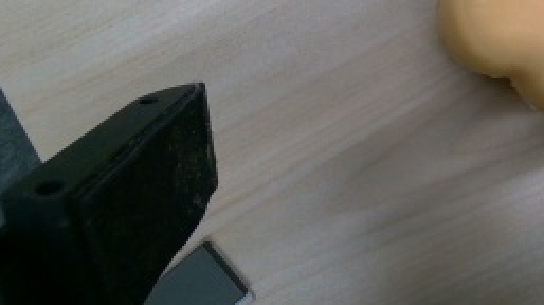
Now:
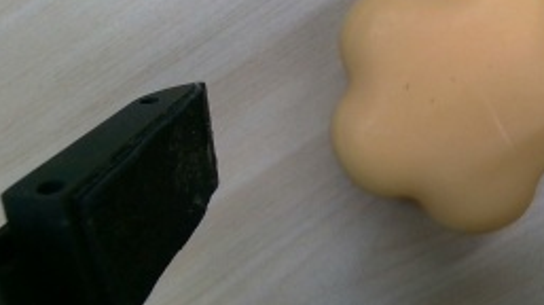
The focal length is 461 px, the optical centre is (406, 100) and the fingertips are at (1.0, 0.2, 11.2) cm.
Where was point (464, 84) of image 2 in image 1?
out of view
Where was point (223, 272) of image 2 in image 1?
[294, 162]
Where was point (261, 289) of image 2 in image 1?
[330, 183]
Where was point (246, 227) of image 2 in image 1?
[322, 118]
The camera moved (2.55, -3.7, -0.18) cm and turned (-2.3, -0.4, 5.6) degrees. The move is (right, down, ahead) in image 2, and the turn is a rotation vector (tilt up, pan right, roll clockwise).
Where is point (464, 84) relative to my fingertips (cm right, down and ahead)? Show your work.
Same point in image 1: out of view, so can't triangulate
Depth by eye: about 10.0 cm
Right of the camera = (x - centre x) * depth / focal length = (464 - 406) * 10.0 / 461 = 1.3 cm
Down from the camera = (y - centre y) * depth / focal length = (84 - 100) * 10.0 / 461 = -0.3 cm
From the fingertips = (right, down, depth) - fingertips = (1.3, -0.3, 10.0) - (1.0, 0.2, 11.2) = (0.3, -0.5, -1.2) cm
Between the fingers? yes
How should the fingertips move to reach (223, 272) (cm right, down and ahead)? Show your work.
Same point in image 1: (294, 162)
Lens distortion: small
With the camera's turn undone = (294, 162) rotated by (2.3, 0.4, -5.6) degrees = (304, 154)
Disparity in y = 154 - 272 = -118 px
Pixels from centre = 154 - 100 = 54 px
Depth = (focal length * move down - pixels from centre * move ahead) / disparity = (461 * (-3.7) - 54 * (-0.18)) / (-118) = (-1705.7 - (-9.72)) / (-118) = -1695.98 / (-118) = 14.4 cm
Right of the camera = (x - centre x) * depth / focal length = (223 - 406) * 14.4 / 461 = -5.7 cm
Down from the camera = (y - centre y) * depth / focal length = (272 - 100) * 14.4 / 461 = 5.4 cm
From the fingertips = (right, down, depth) - fingertips = (-5.7, 5.4, 14.4) - (1.0, 0.2, 11.2) = (-6.7, 5.2, 3.2) cm
Between the fingers? no
